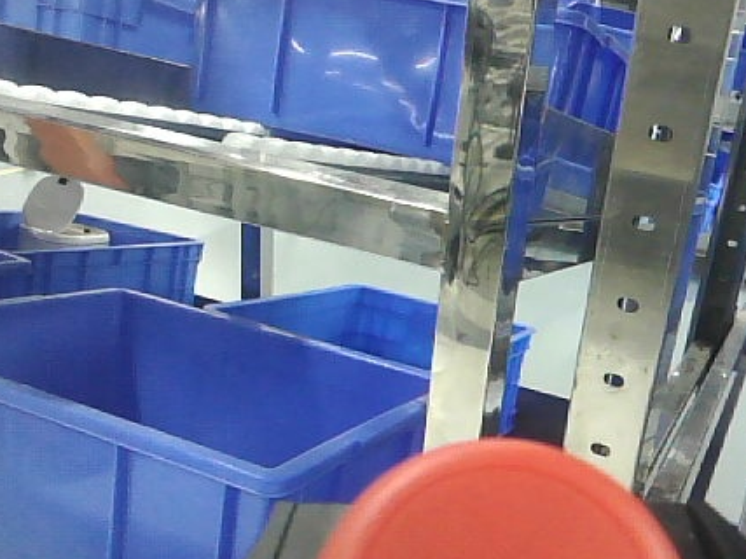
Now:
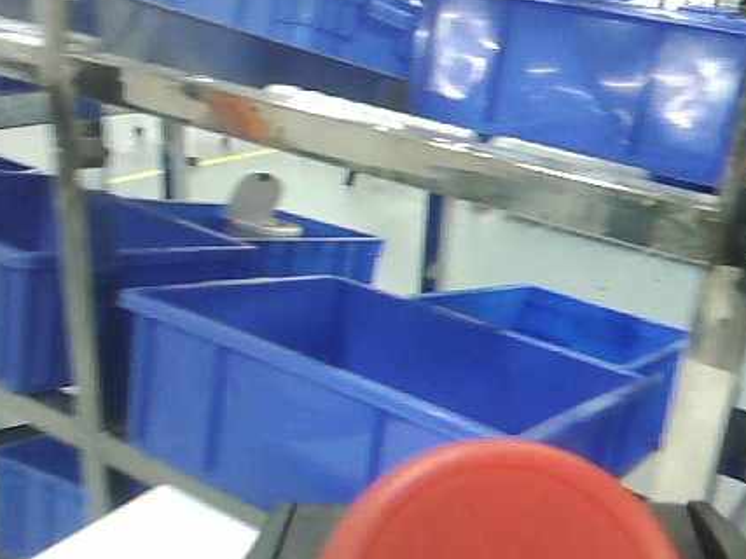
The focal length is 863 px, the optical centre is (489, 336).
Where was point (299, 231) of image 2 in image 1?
[105, 237]
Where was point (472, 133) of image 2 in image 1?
[257, 127]
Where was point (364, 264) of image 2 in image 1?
[176, 272]
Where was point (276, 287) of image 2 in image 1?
[45, 305]
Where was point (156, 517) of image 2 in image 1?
out of view
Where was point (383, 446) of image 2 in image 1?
[129, 487]
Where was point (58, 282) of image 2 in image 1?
out of view
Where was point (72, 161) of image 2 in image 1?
out of view
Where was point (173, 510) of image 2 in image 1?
out of view
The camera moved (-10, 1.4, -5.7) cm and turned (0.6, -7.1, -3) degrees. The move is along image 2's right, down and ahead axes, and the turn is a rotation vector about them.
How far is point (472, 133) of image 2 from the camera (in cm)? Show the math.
In image 1: (257, 127)
Lens distortion: small
Corrected for the turn = (257, 127) rotated by (-0.6, 7.1, 3) degrees = (380, 133)
Shift in x = 380 - 472 = -92 px
Pixels from centre = 380 - 489 = -109 px
Depth = (focal length * move right - pixels from centre * move ahead) / shift = (863 * (-10) - (-109) * (-5.7)) / (-92) = (-8630 - 621.3) / (-92) = -9251.3 / (-92) = 100.6 cm
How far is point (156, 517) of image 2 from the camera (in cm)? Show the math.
In image 1: out of view, so can't triangulate
Estimated depth ≈ 73.7 cm
